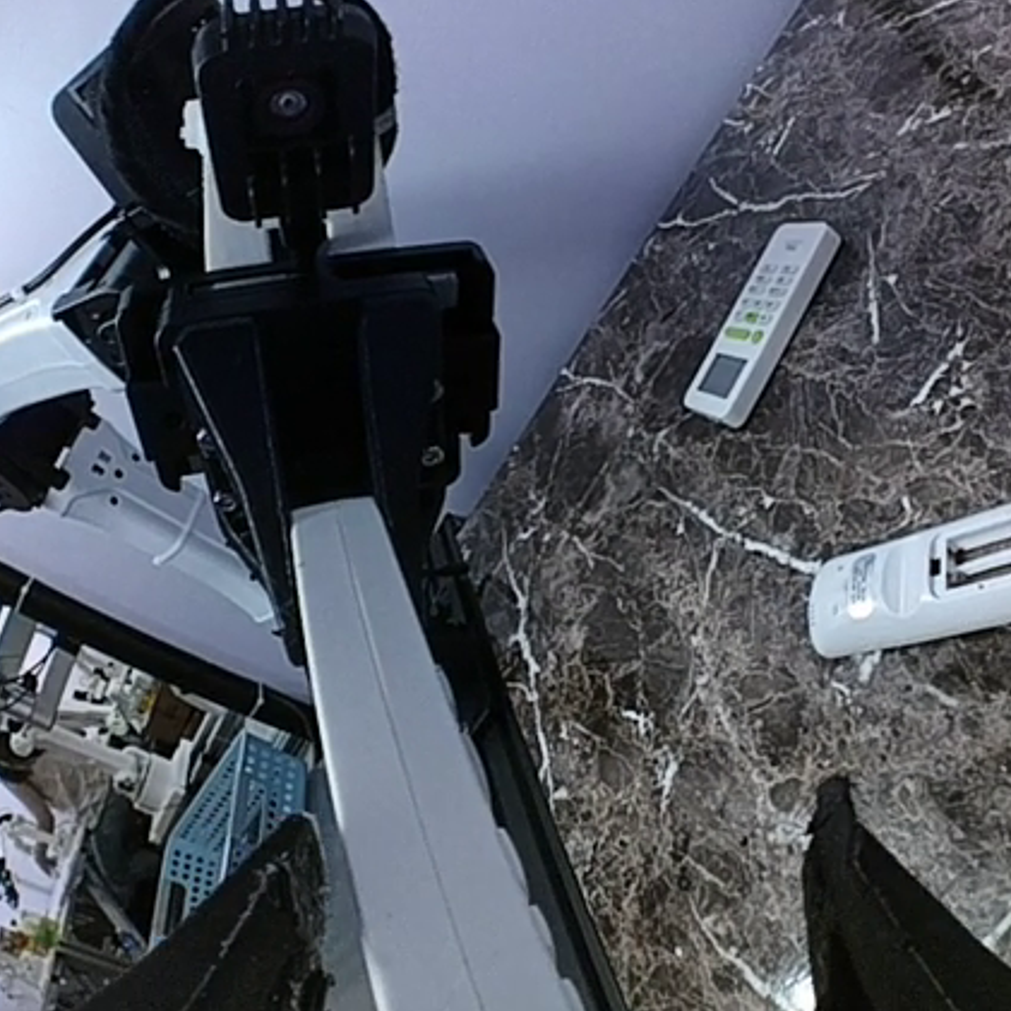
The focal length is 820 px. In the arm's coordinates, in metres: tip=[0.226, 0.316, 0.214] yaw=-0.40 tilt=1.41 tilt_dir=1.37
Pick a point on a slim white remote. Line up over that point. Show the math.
Slim white remote: pixel (762, 322)
Going straight down, the gripper lands at: (563, 856)
Offset right in the picture ≈ -0.048 m (measured in the arm's xy plane; from this camera angle, the point appears right of the landing spot)
Offset up in the picture ≈ 0.372 m
Picture right, in the arm's axes = (cos(yaw), sin(yaw)) = (cos(-0.40), sin(-0.40)) = (0.921, -0.389)
Picture up, in the arm's axes = (-sin(yaw), cos(yaw)) = (0.389, 0.921)
Move = offset right × picture right + offset up × picture up = -0.048 × (0.921, -0.389) + 0.372 × (0.389, 0.921) = (0.101, 0.361) m
Target = tip + move = (0.226, 0.316) + (0.101, 0.361) = (0.327, 0.677) m
Length of the move = √(0.101² + 0.361²) = 0.375 m
Lined up before moving (within 0.02 m)? 0.375 ≥ 0.02, so no
